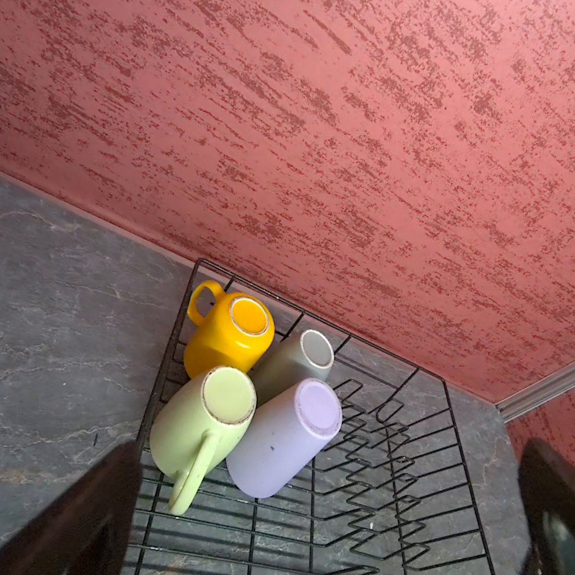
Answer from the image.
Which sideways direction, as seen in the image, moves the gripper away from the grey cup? right
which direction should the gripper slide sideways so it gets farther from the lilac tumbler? right
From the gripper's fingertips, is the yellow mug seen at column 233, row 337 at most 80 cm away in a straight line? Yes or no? yes
